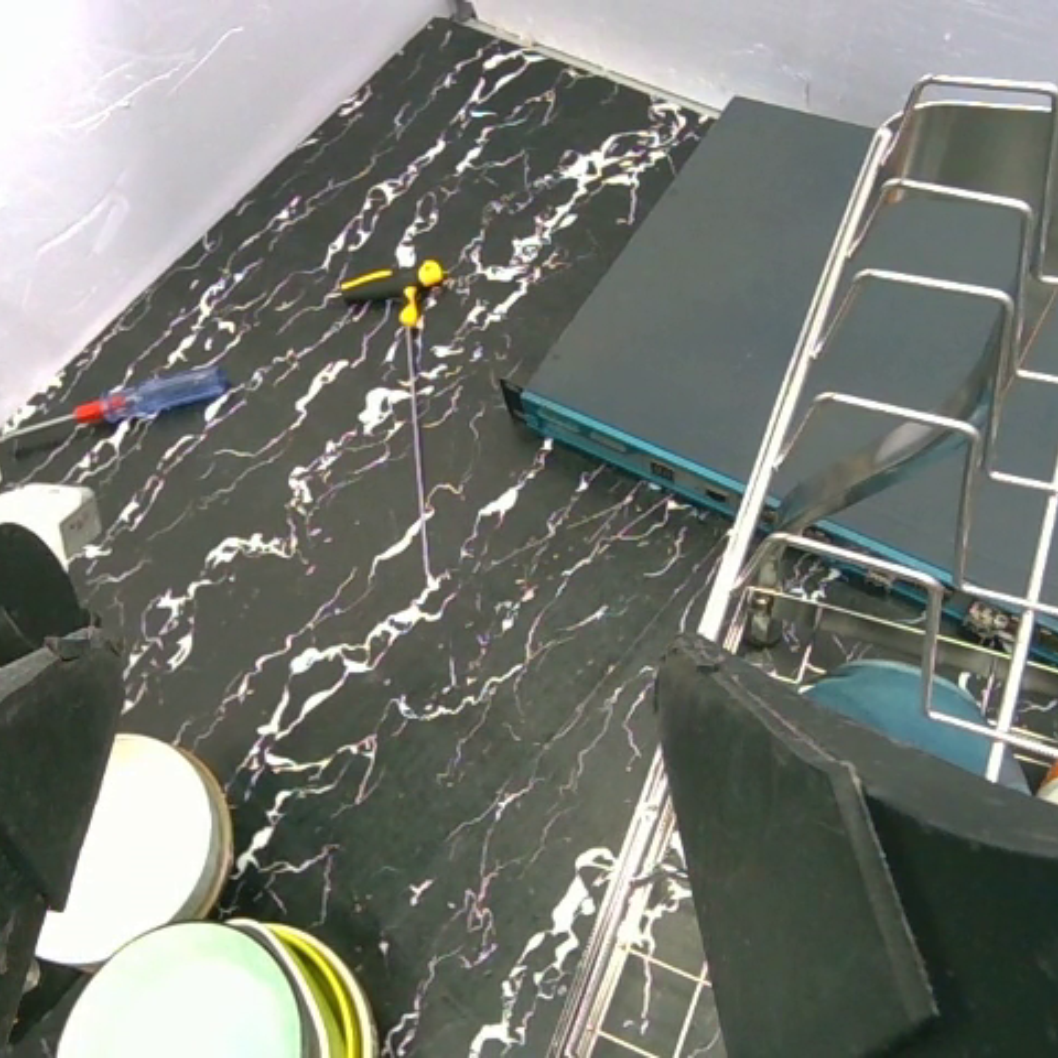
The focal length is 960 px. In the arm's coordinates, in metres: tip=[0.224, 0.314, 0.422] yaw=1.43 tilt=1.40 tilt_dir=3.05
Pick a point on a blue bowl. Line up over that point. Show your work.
Blue bowl: at (891, 702)
Spot straight below the gripper: (621, 952)
Error right in the picture ≈ 0.128 m
Error up in the picture ≈ 0.072 m
Picture right, in the arm's axes = (cos(yaw), sin(yaw)) = (cos(1.43), sin(1.43)) = (0.140, 0.990)
Picture up, in the arm's axes = (-sin(yaw), cos(yaw)) = (-0.990, 0.140)
Move = error right * picture right + error up * picture up = 0.128 * (0.140, 0.990) + 0.072 * (-0.990, 0.140) = (-0.053, 0.137) m
New position = tip + move = (0.224, 0.314) + (-0.053, 0.137) = (0.171, 0.451) m
Distance to move = sqrt((-0.053)^2 + 0.137^2) = 0.147 m
Lined up before moving (within 0.02 m)? 0.147 >= 0.02, so no
